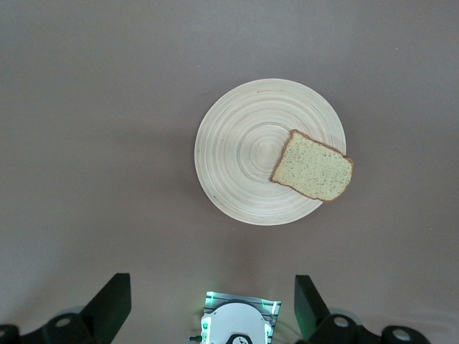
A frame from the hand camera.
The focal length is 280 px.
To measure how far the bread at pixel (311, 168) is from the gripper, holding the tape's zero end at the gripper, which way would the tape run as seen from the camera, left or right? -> Right
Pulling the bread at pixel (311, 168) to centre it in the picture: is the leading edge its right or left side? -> Left
